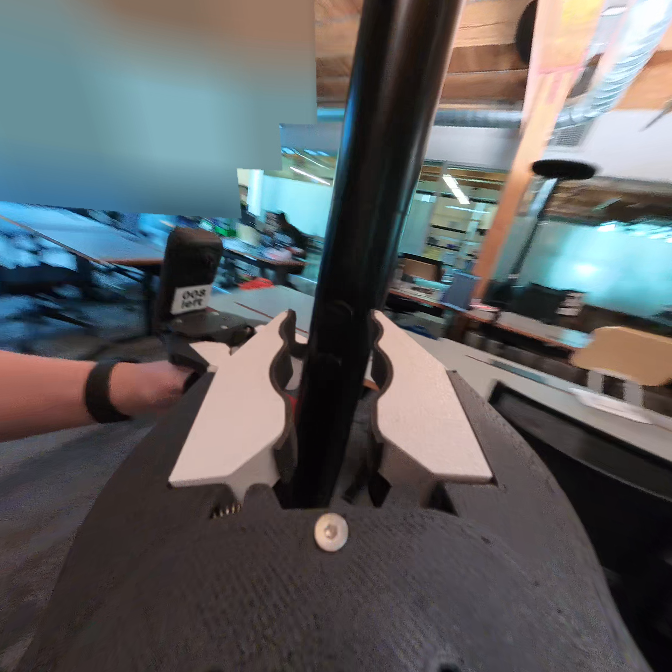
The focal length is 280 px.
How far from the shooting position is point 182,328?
249 mm

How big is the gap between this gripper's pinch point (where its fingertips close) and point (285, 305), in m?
1.624

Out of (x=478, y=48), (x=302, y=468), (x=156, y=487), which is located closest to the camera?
(x=156, y=487)

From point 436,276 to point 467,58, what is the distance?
298.5cm

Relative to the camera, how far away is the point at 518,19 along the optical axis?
8.417ft

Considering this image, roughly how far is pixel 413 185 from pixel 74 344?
2.928 m

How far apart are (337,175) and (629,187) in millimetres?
5100

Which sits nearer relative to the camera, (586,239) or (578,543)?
(578,543)

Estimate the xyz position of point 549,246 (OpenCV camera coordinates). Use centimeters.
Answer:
(296.5, -123.6, 391.3)

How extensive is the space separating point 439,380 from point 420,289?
3152 millimetres

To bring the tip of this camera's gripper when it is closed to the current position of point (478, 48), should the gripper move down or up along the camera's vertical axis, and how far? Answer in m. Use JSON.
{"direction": "up", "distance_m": 3.332}

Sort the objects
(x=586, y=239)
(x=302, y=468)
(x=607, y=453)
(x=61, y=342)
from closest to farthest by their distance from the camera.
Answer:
1. (x=302, y=468)
2. (x=607, y=453)
3. (x=61, y=342)
4. (x=586, y=239)

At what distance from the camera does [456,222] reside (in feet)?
15.195

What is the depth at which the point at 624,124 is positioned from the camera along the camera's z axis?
3248 millimetres

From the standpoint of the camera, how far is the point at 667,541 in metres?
0.594

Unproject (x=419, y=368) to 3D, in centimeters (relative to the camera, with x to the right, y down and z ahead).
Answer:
(2.8, 1.1, 9.4)

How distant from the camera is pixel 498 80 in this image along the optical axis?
3.722 m

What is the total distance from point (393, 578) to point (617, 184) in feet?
17.077

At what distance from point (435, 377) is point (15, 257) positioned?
3.572 m

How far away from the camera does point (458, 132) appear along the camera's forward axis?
4.013m

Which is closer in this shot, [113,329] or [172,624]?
[172,624]

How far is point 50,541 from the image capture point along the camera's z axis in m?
1.053

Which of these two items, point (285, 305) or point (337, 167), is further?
point (285, 305)

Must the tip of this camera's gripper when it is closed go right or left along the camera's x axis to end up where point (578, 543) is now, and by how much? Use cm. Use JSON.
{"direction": "right", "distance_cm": 4.6}

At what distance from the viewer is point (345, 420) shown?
0.214 meters

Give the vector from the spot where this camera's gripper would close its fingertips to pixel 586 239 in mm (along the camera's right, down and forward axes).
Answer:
(3294, -1252, 3558)

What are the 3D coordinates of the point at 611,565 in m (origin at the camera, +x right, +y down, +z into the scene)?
(0.694, 0.578, 0.710)
